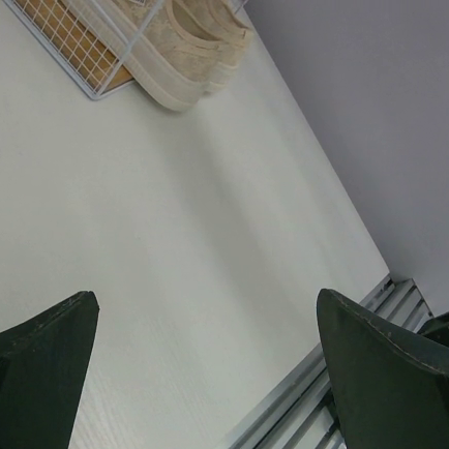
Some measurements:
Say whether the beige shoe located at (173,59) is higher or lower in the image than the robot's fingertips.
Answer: higher
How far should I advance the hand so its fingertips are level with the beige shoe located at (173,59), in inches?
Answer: 14.2 in
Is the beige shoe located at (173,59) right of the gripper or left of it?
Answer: left
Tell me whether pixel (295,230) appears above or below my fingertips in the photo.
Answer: above
